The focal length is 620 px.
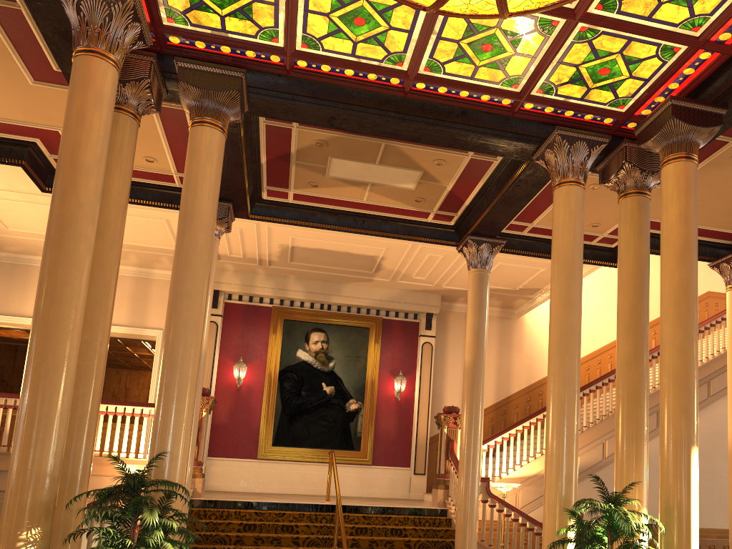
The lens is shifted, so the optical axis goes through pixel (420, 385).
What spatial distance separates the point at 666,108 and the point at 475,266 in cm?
417

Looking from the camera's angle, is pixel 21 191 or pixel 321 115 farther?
pixel 21 191

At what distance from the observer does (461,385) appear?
15.1 m

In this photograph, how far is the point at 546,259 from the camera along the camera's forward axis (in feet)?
39.6

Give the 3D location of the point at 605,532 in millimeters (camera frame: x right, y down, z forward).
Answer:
(1817, 1396, 5874)

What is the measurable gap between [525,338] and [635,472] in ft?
30.4

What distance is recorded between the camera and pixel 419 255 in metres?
12.2

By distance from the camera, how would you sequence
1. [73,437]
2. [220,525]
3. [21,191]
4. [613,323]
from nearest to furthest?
[73,437], [220,525], [21,191], [613,323]

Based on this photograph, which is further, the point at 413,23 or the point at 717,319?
the point at 717,319

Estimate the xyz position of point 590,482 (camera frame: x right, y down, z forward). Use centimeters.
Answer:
(327, 179, 1147)

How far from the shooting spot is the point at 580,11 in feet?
17.9

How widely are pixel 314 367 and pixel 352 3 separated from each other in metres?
9.24

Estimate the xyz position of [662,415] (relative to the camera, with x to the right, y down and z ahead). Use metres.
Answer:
(2.42, 0.30, 6.07)

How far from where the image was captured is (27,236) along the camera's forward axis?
40.1 feet

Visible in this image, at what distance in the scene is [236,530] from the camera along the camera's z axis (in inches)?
361

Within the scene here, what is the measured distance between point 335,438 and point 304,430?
73cm

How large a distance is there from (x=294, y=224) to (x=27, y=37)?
14.0ft

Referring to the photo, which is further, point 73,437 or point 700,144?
point 700,144

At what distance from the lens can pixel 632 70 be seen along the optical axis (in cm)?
627

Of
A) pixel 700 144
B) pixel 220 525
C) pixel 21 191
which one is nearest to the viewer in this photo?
pixel 700 144

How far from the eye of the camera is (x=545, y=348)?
51.7ft

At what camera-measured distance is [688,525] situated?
577 cm

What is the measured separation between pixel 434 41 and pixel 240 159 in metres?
3.07
